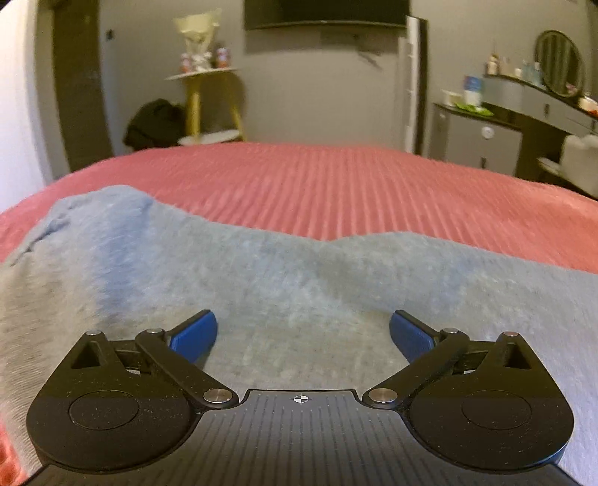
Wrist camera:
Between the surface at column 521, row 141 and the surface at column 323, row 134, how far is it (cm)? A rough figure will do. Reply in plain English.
As the crow flies, the surface at column 323, row 134 to the surface at column 521, row 141 is 123 cm.

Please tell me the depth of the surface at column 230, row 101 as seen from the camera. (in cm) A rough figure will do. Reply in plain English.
Relative to the camera, the surface at column 230, row 101 sits at a depth of 169 cm.

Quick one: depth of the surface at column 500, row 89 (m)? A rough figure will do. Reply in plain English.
The distance from the camera to the surface at column 500, row 89 is 0.98 m.

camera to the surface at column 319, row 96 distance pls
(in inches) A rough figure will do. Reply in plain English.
The surface at column 319, row 96 lies at roughly 63 in from the camera.

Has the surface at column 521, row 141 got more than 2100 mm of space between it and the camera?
no

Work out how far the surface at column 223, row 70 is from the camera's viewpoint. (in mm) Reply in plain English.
The range from the camera to the surface at column 223, row 70 is 1365 mm.

